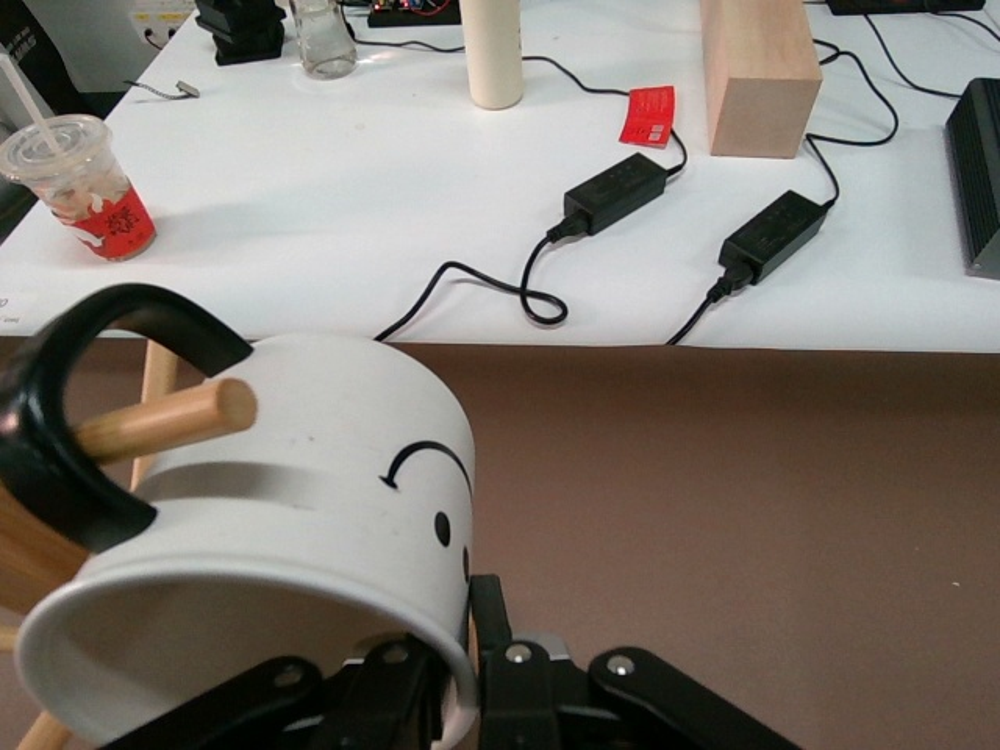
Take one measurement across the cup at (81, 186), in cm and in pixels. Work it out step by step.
True size ≈ 8.4 cm
Edge pixels: (56, 216), (112, 151)
Apparent size = √((112 - 56)² + (216 - 151)²) = 86 px
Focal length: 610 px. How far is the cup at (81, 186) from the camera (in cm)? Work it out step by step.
Depth = focal length × true size / apparent size = 610 × 8.4 / 86 = 59.6 cm
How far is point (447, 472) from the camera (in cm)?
15.0
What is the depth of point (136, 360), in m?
0.545
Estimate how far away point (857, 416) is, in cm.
46.9
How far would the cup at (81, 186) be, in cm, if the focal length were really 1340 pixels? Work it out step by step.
Depth = focal length × true size / apparent size = 1340 × 8.4 / 86 = 130.9 cm
